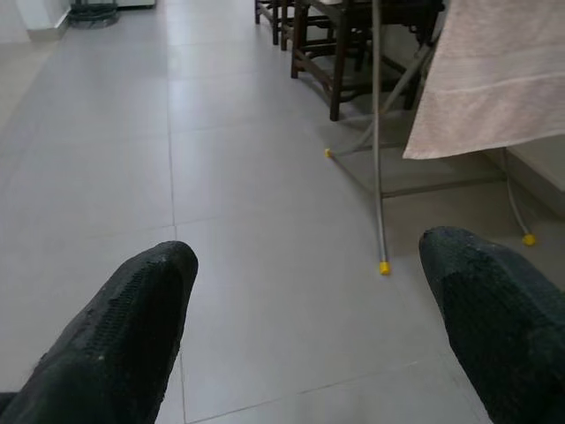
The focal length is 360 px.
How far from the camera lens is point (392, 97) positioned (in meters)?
0.983

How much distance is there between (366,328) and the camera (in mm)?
888

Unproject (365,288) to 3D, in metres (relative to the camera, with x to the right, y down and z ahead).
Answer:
(0.214, 0.206, 0.970)

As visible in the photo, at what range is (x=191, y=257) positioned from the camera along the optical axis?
0.329 ft

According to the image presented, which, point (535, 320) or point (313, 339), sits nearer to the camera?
point (535, 320)

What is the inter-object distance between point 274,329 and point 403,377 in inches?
12.33

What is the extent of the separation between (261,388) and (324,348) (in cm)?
17.0

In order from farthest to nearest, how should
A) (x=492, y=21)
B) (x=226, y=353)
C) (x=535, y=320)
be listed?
(x=226, y=353), (x=492, y=21), (x=535, y=320)

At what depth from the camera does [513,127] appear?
1.806ft

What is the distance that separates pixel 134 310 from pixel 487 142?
619 mm

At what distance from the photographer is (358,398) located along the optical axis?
779 millimetres

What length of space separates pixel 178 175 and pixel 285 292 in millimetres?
648

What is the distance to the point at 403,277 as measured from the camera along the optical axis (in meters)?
0.994

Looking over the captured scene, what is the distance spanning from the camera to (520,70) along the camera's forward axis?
0.484 metres

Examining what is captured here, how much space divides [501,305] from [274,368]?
83.0cm

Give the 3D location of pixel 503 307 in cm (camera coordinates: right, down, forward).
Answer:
(4.0, 1.8, 6.7)

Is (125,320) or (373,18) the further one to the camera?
(373,18)

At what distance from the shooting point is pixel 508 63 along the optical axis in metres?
0.474

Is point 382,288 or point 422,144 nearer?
point 422,144

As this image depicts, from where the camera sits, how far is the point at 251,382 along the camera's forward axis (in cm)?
79.9

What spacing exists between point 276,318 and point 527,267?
2.882 ft

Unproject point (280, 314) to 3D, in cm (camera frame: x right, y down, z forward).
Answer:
(-1.3, 26.1, 91.4)

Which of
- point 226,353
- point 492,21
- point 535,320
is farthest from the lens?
point 226,353
